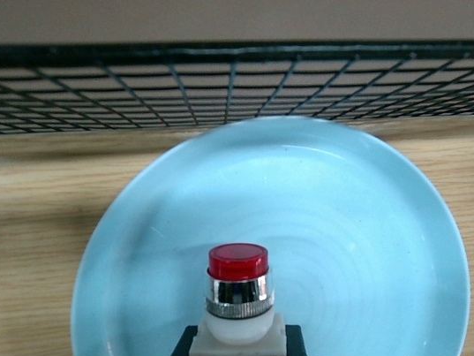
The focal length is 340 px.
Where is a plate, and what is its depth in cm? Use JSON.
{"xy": [359, 233], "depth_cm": 17.4}
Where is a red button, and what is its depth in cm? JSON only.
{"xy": [233, 261], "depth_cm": 12.9}
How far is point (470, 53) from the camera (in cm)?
7.6
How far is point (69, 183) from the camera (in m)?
0.151
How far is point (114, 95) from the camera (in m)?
0.097
